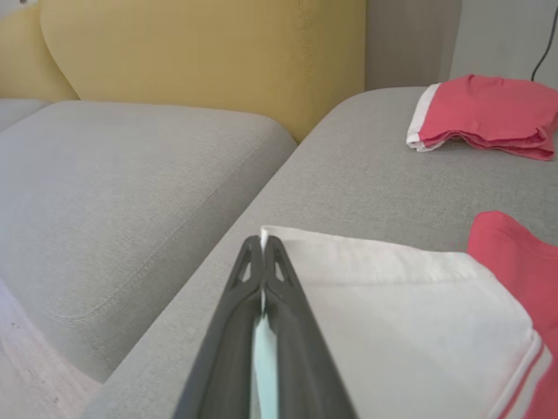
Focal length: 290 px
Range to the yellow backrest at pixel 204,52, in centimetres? The depth is 64.5 cm.
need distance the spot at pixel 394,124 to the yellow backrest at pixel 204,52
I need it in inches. Roughly 18.4 in in a straight line.
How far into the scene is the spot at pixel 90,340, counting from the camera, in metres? The depth is 0.338 m.
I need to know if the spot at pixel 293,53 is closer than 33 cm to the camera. No
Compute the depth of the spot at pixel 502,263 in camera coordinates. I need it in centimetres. Estimated at 20.5 cm.
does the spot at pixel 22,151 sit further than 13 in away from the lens Yes
